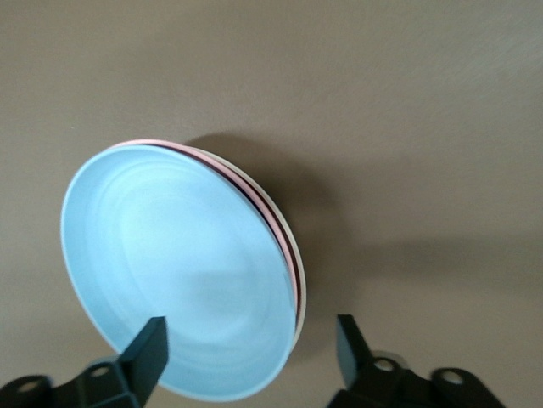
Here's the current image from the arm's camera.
**distance from camera to the blue plate near (182, 280) in cm?**
By my estimate, the blue plate near (182, 280) is 24.5 cm from the camera.

**Is the gripper lined up with the blue plate near (182, 280) to within 2 cm? Return a boolean.**
False

